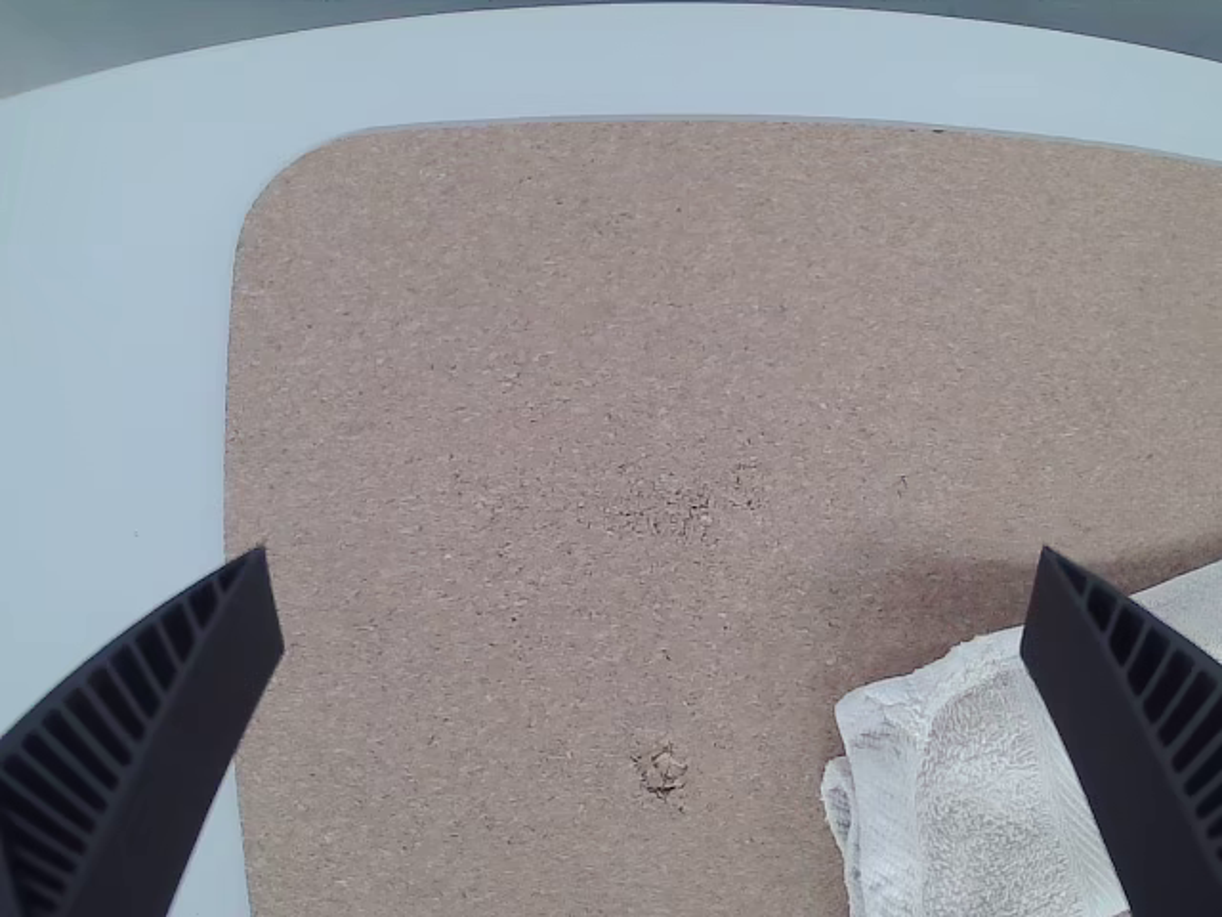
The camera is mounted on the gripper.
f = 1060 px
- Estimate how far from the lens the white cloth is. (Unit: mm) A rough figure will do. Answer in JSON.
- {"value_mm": 264}
